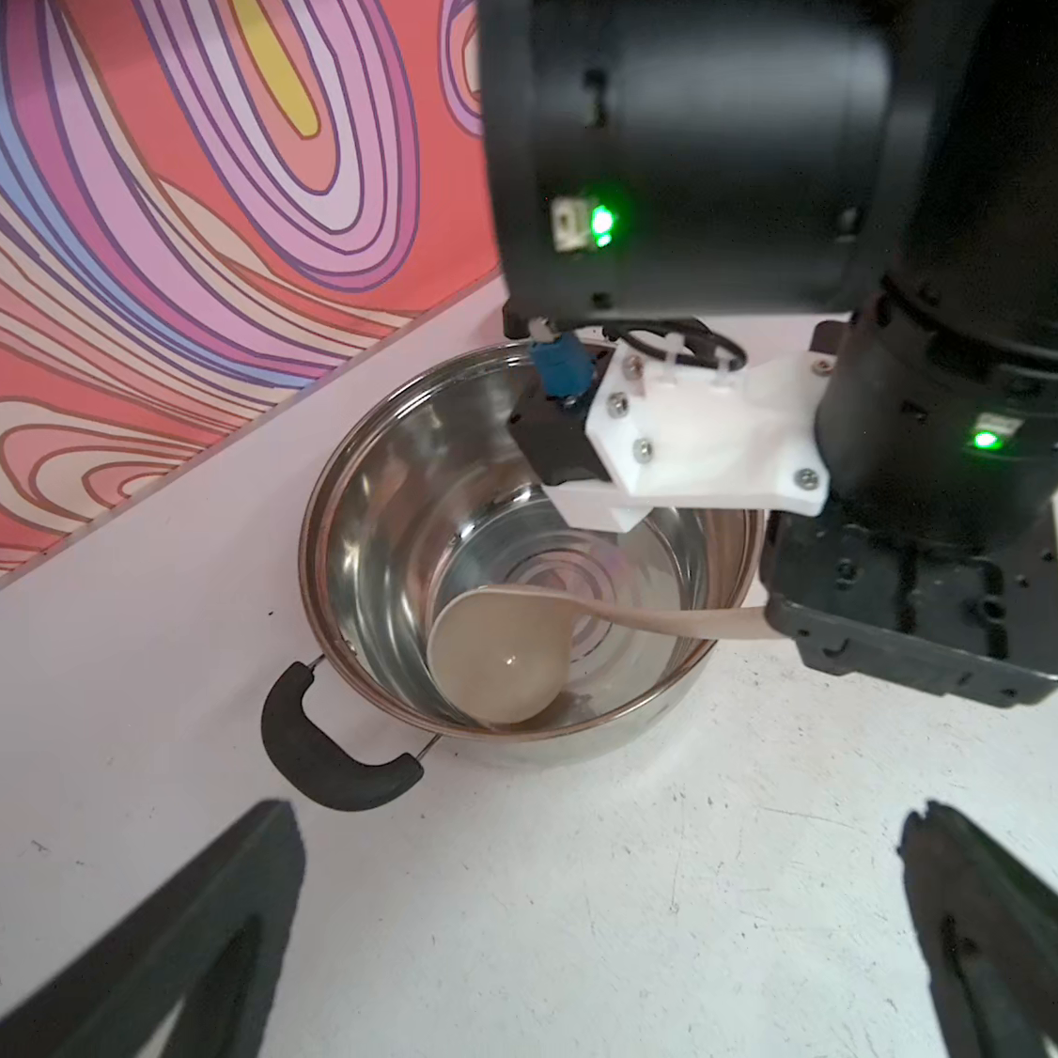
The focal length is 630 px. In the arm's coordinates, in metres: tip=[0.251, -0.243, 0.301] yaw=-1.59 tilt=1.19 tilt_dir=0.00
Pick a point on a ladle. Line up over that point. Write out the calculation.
Ladle: at (493, 657)
Spot straight below the gripper: (636, 1002)
Error right in the picture ≈ -0.075 m
Error up in the picture ≈ 0.140 m
Picture right, in the arm's axes = (cos(yaw), sin(yaw)) = (cos(-1.59), sin(-1.59)) = (-0.019, -1.000)
Picture up, in the arm's axes = (-sin(yaw), cos(yaw)) = (1.000, -0.019)
Move = error right × picture right + error up × picture up = -0.075 × (-0.019, -1.000) + 0.140 × (1.000, -0.019) = (0.141, 0.072) m
Target = tip + move = (0.251, -0.243) + (0.141, 0.072) = (0.392, -0.171) m
Distance to move = √(0.141² + 0.072²) = 0.158 m
Lined up before the move (within 0.02 m)? 0.158 ≥ 0.02, so no
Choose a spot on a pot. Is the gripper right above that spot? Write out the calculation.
Pot: at (371, 516)
Spot straight below the gripper: (636, 1002)
Error right in the picture ≈ -0.157 m
Error up in the picture ≈ 0.221 m
Picture right, in the arm's axes = (cos(yaw), sin(yaw)) = (cos(-1.59), sin(-1.59)) = (-0.019, -1.000)
Picture up, in the arm's axes = (-sin(yaw), cos(yaw)) = (1.000, -0.019)
Move = error right × picture right + error up × picture up = -0.157 × (-0.019, -1.000) + 0.221 × (1.000, -0.019) = (0.224, 0.153) m
Target = tip + move = (0.251, -0.243) + (0.224, 0.153) = (0.475, -0.090) m
Distance to move = √(0.224² + 0.153²) = 0.271 m
Lined up (within 0.02 m)? 0.271 ≥ 0.02, so no
